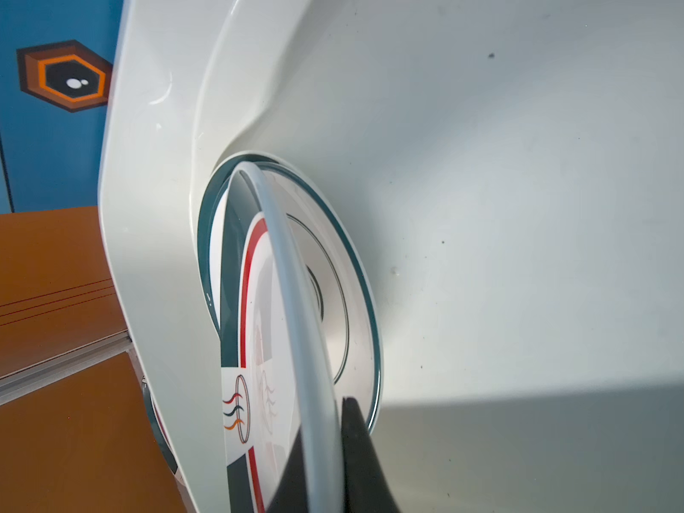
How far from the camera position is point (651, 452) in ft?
0.399

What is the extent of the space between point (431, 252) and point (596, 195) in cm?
6.7

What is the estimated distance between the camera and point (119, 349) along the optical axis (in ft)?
2.305

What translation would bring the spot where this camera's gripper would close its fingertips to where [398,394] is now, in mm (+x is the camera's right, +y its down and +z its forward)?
(42, 38, 100)

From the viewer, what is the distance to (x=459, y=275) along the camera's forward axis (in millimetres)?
149

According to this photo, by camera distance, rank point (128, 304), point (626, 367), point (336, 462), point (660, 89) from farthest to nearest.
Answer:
point (128, 304)
point (626, 367)
point (660, 89)
point (336, 462)

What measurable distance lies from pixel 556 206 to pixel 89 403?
0.905 metres

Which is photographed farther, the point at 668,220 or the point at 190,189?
the point at 190,189

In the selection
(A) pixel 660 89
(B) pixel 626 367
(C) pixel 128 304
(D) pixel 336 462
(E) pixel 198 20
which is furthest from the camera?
(C) pixel 128 304

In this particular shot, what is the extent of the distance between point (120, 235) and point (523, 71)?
30.8 centimetres

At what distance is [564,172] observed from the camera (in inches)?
4.48

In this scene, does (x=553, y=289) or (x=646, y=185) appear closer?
(x=646, y=185)

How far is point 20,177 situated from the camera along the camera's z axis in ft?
0.641

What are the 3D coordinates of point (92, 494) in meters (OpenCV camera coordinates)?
(-0.521, 0.464, 0.593)

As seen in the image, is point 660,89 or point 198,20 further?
point 198,20

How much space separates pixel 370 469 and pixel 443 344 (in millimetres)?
111

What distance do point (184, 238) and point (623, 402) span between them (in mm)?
331

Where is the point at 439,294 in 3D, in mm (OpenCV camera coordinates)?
(52, 19, 158)

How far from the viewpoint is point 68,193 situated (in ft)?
0.753

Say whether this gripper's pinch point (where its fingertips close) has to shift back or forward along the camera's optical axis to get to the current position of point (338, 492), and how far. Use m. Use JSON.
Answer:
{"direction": "back", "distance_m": 0.032}

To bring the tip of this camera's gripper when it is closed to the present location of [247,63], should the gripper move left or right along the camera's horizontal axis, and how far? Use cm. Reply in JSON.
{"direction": "left", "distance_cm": 5.3}

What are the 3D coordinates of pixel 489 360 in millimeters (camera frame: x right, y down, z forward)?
(75, 49, 151)

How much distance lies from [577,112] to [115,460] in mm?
919

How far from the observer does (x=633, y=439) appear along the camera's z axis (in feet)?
0.406

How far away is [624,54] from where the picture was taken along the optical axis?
0.317ft

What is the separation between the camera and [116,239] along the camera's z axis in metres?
0.252

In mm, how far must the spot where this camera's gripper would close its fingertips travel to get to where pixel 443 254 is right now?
93
